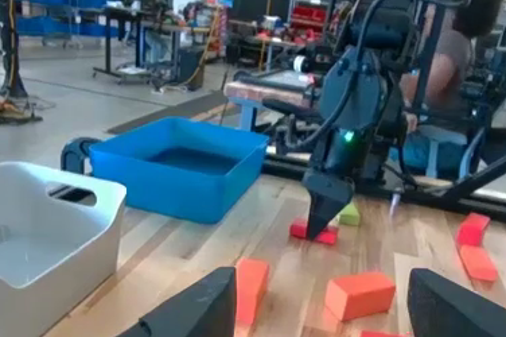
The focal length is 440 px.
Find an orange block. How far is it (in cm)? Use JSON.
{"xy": [361, 293], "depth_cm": 40.4}
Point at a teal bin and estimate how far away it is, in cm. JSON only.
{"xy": [194, 188], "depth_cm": 52.9}
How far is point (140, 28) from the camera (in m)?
4.426
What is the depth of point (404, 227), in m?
0.639
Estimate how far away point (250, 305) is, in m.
0.376
